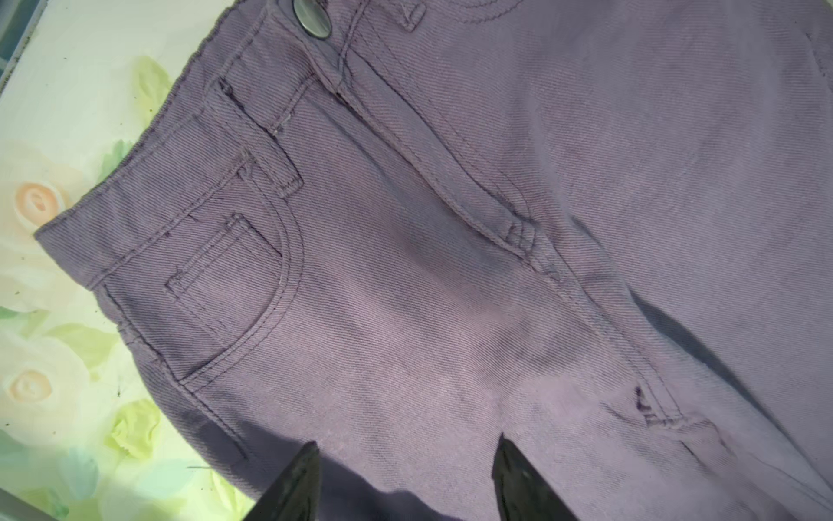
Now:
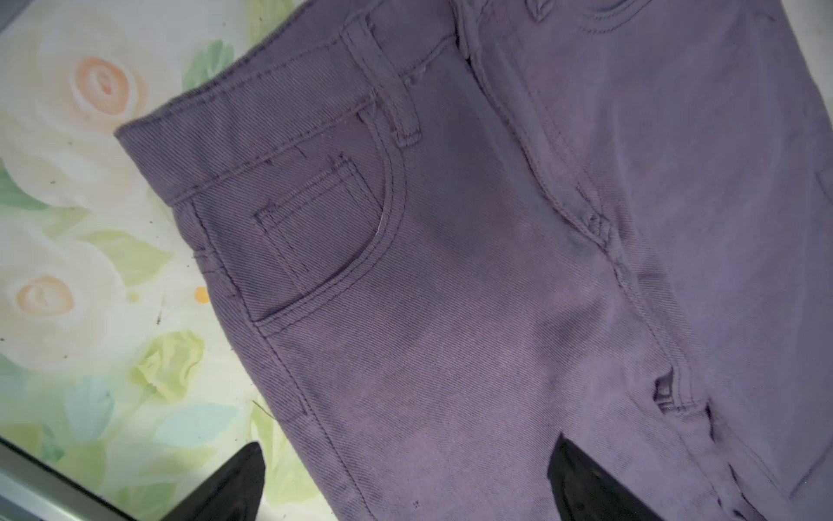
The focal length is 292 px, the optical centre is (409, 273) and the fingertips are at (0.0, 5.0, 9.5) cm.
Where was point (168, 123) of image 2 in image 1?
[72, 220]
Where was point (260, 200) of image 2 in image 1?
[168, 269]
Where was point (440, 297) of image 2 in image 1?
[360, 333]
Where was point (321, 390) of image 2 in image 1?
[258, 432]
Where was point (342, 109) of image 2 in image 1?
[222, 172]
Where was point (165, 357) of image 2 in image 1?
[129, 424]
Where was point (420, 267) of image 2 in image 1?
[331, 308]
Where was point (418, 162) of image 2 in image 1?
[305, 207]
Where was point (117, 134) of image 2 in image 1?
[35, 239]
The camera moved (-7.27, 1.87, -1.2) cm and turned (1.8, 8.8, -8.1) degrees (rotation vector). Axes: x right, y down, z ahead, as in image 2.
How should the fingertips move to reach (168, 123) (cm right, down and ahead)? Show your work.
Match in image 1: (72, 220)
Lens distortion: small
Without the rotation = (72, 220) rotated by (-1.8, -8.8, 8.1) degrees = (-38, 158)
Shift in x = -38 - 168 = -206 px
Pixels from centre = -38 - 409 = -447 px
Depth = (focal length * move right - pixels from centre * move ahead) / shift = (292 * (-7.27) - (-447) * (-1.2)) / (-206) = (-2122.84 - 536.4) / (-206) = -2659.24 / (-206) = 12.9 cm
Right of the camera ~ -10.6 cm
Down from the camera ~ -6.2 cm
Offset = (right, down, depth) - fingertips = (-10.6, -6.2, 12.9) - (0.0, 5.0, 9.5) = (-10.6, -11.2, 3.4) cm
Between the fingers? no
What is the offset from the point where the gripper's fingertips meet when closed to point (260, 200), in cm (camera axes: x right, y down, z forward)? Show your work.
Match in image 1: (168, 269)
Lens distortion: small
Without the rotation = (168, 269) rotated by (-1.8, -8.8, 8.1) degrees = (85, 236)
Shift in x = 85 - 260 = -175 px
Pixels from centre = 85 - 409 = -324 px
Depth = (focal length * move right - pixels from centre * move ahead) / shift = (292 * (-7.27) - (-324) * (-1.2)) / (-175) = (-2122.84 - 388.8) / (-175) = -2511.64 / (-175) = 14.4 cm
Right of the camera ~ -7.4 cm
Down from the camera ~ -3.4 cm
Offset = (right, down, depth) - fingertips = (-7.4, -3.4, 14.4) - (0.0, 5.0, 9.5) = (-7.4, -8.4, 4.9) cm
Between the fingers? no
